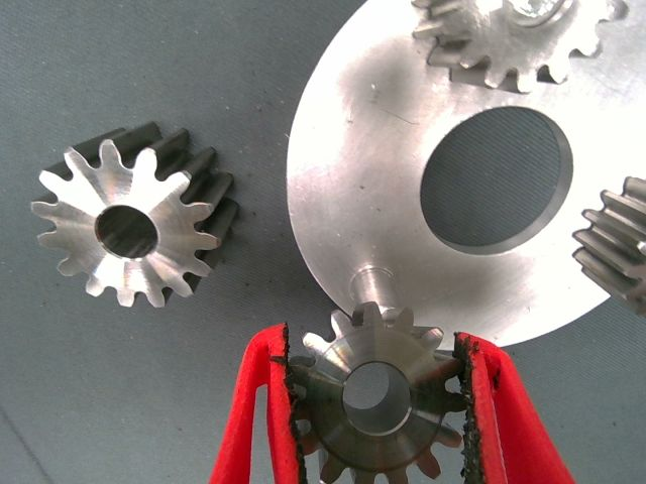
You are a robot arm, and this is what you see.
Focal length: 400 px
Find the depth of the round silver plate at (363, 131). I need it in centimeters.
11.3cm
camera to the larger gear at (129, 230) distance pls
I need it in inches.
4.6in
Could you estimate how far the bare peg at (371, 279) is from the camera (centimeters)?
13.2cm
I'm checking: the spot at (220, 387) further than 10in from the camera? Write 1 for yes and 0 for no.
0
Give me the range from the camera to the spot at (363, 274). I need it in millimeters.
133mm
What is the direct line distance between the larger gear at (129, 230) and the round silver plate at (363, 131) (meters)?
0.075m
